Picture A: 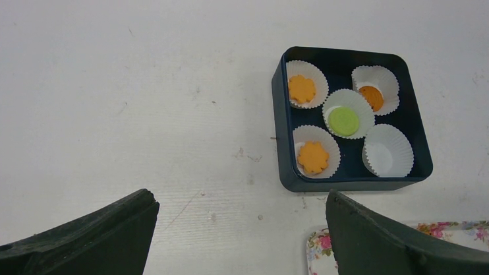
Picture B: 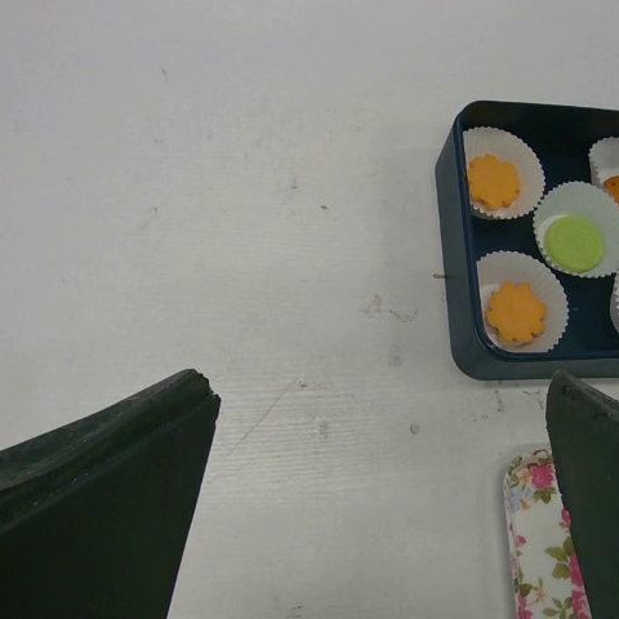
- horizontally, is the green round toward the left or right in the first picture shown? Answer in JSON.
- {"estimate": "right"}
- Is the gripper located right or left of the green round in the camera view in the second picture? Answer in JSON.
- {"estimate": "left"}
